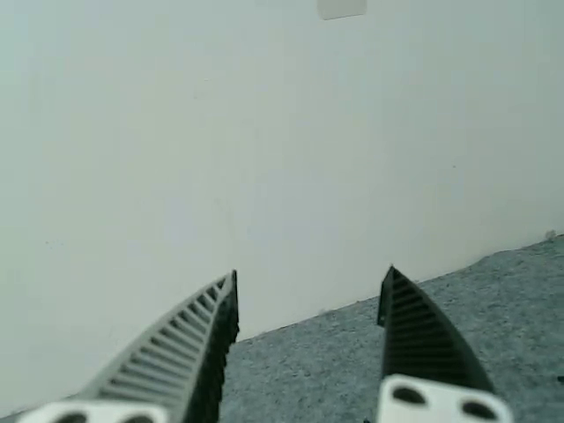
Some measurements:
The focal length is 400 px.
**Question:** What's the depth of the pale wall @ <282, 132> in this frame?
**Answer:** 457 millimetres

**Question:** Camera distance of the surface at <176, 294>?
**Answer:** 471 millimetres

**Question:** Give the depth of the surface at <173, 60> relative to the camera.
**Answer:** 426 millimetres

